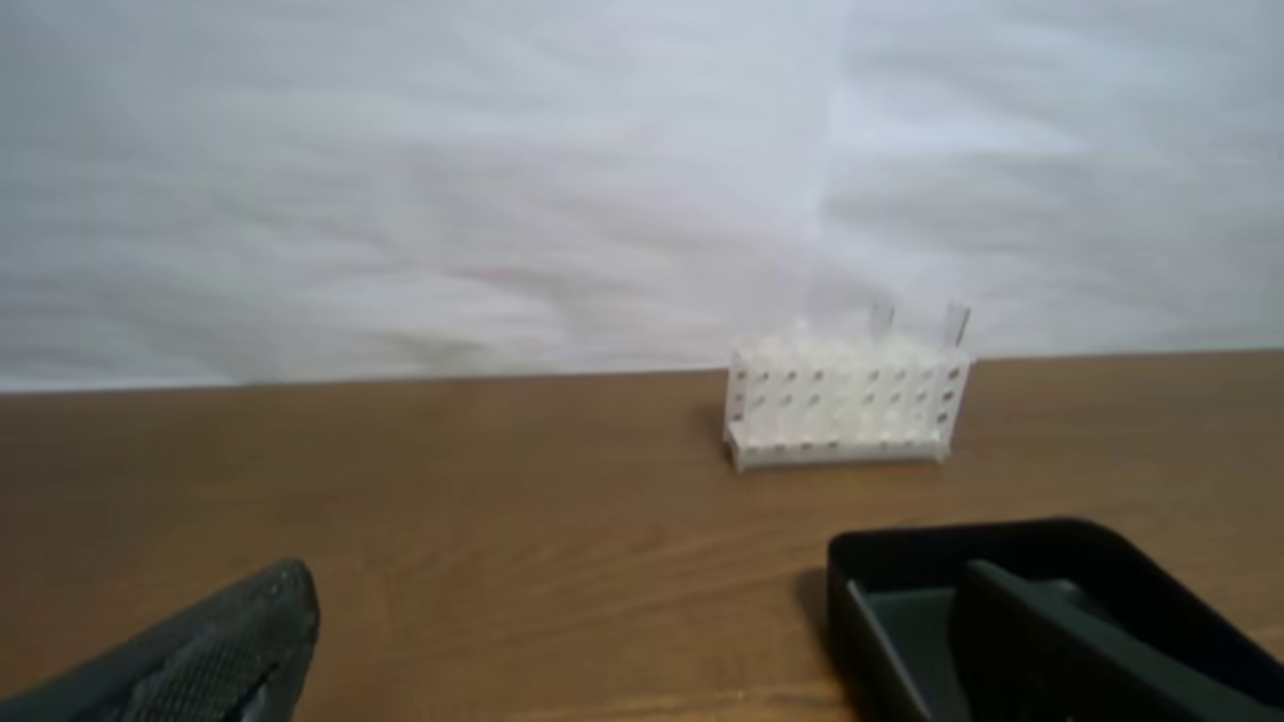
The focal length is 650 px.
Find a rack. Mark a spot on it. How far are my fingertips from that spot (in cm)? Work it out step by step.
Where the fingertips would meet: pixel (629, 603), depth: about 9.6 cm
Rack: pixel (847, 398), depth: about 50.5 cm
Ahead = object depth - fingertip depth = 50.5 - 9.6 = 40.9 cm
Right of the fingertips: about 17.1 cm
Down from the fingertips: about -0.8 cm
Total distance = sqrt(ahead^2 + right^2 + down^2) = sqrt(40.9^2 + 17.1^2 + (-0.8)^2) = 44.3 cm
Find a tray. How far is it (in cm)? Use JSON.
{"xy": [943, 572], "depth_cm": 38.9}
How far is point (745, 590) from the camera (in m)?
0.393
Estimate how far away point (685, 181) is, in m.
0.600
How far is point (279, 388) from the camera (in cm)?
62.1
